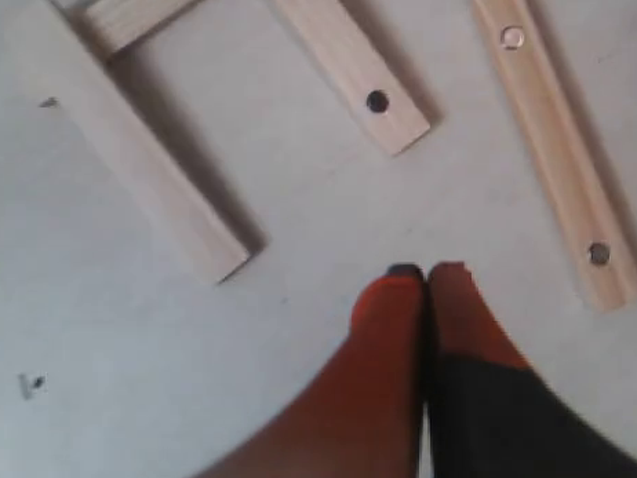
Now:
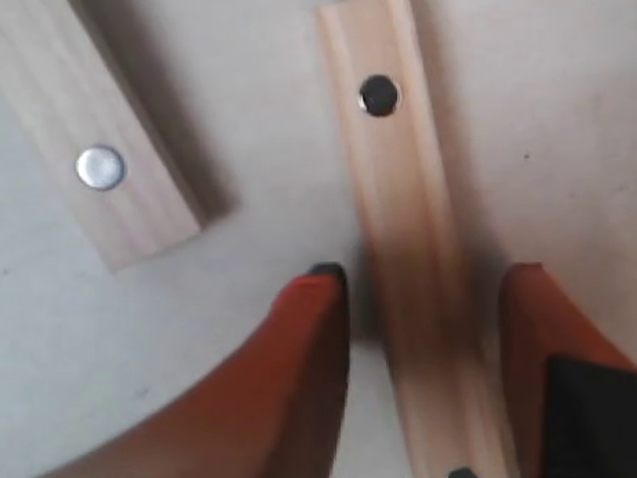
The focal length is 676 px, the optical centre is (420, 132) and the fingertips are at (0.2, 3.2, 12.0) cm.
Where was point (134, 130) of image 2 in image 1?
[390, 79]
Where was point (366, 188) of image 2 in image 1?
[514, 92]
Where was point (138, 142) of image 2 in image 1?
[393, 85]
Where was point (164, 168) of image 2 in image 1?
[408, 98]
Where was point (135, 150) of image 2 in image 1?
[392, 90]
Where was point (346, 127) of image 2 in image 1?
[497, 59]
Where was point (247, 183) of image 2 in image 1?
[449, 103]
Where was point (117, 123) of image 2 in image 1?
[382, 77]
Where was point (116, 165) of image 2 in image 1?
[384, 99]
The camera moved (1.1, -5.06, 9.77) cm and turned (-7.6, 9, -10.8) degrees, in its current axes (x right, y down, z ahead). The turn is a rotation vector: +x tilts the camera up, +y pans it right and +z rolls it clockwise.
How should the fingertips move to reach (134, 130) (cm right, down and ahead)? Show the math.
Match in image 1: (390, 79)
Lens distortion: small
Corrected for the turn = (390, 79) rotated by (7.6, -9, 10.8) degrees = (300, -29)
Parallax in x = 300 − 134 = 166 px
Pixels from centre = 300 − 420 = -120 px
Depth = (focal length × move right − pixels from centre × move ahead) ÷ parallax = (676 × 1.1 − (-120) × 9.77) ÷ 166 = (743.6 − (-1172.4)) ÷ 166 = 1916 ÷ 166 = 11.5 cm
Right of the camera = (x − centre x) × depth ÷ focal length = (134 − 420) × 11.5 ÷ 676 = -4.9 cm
Down from the camera = (y − centre y) × depth ÷ focal length = (130 − 132) × 11.5 ÷ 676 = 0.0 cm
Offset = (right, down, depth) − fingertips = (-4.9, 0.0, 11.5) − (0.2, 3.2, 12.0) = (-5.1, -3.2, -0.5) cm
Between the fingers? no
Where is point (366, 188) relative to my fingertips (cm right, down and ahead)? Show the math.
Match in image 1: (514, 92)
Lens distortion: small
Corrected for the turn = (514, 92) rotated by (7.6, -9, 10.8) degrees = (423, 11)
Parallax in y = 11 − 188 = -177 px
Pixels from centre = 11 − 132 = -121 px
Depth = (focal length × move down − pixels from centre × move ahead) ÷ parallax = (676 × (-5.06) − (-121) × 9.77) ÷ (-177) = (-3420.56 − (-1182.17)) ÷ (-177) = -2238.39 ÷ (-177) = 12.6 cm
Right of the camera = (x − centre x) × depth ÷ focal length = (366 − 420) × 12.6 ÷ 676 = -1.0 cm
Down from the camera = (y − centre y) × depth ÷ focal length = (188 − 132) × 12.6 ÷ 676 = 1.0 cm
Offset = (right, down, depth) − fingertips = (-1.0, 1.0, 12.6) − (0.2, 3.2, 12.0) = (-1.2, -2.2, 0.6) cm
Between the fingers? maybe
